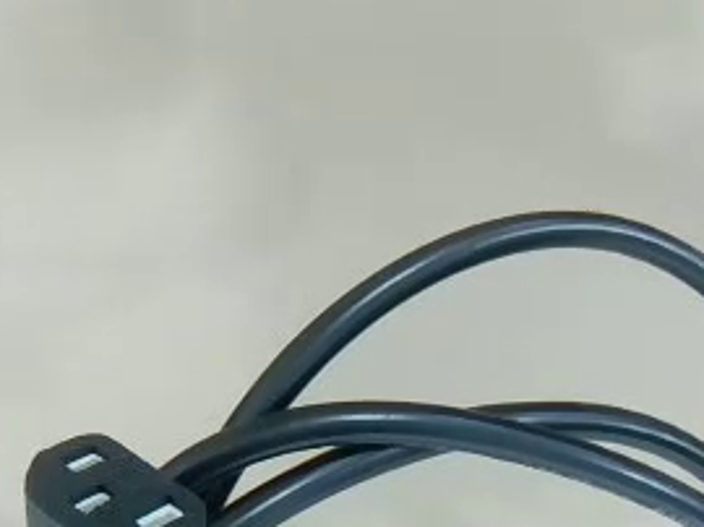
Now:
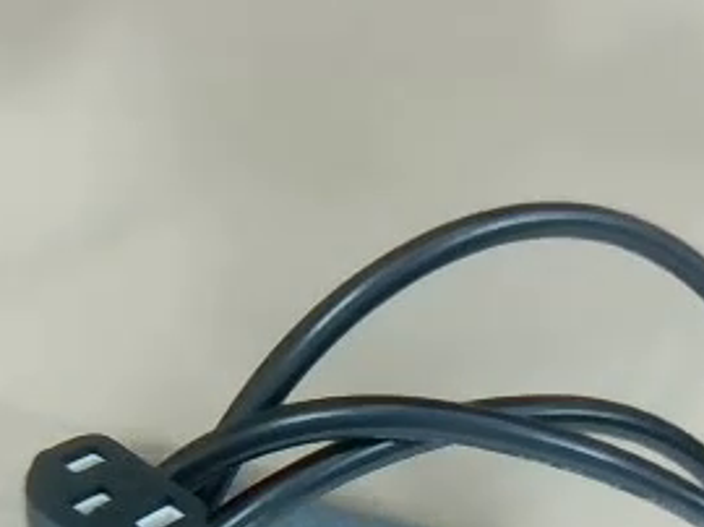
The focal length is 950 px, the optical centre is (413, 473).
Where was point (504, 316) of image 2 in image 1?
out of view
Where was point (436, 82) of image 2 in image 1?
[498, 289]
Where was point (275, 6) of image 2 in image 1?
[351, 181]
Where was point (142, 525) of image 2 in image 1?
on the gripper
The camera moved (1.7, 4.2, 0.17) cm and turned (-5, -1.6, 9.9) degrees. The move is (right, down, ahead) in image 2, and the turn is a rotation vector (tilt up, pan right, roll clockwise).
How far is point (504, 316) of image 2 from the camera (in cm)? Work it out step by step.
In image 1: out of view, so can't triangulate
Depth ≈ 37.1 cm
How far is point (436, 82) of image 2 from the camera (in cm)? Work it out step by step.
In image 1: (498, 289)
Lens distortion: too large to triangulate
Depth ≈ 32.4 cm
